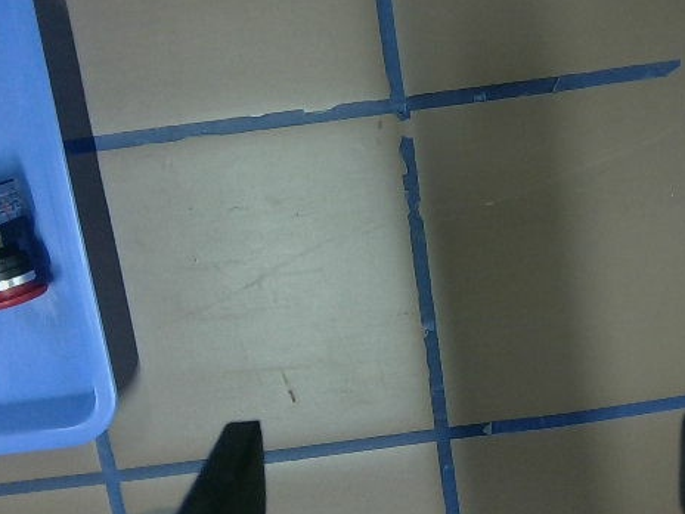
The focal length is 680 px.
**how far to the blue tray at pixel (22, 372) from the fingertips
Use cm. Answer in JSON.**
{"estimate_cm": 42.8}

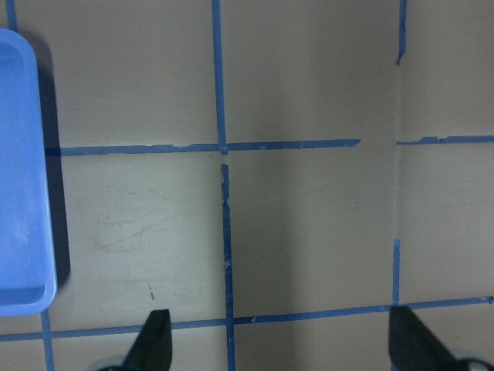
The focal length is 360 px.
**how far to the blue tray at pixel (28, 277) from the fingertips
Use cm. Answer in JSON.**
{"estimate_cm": 41.8}

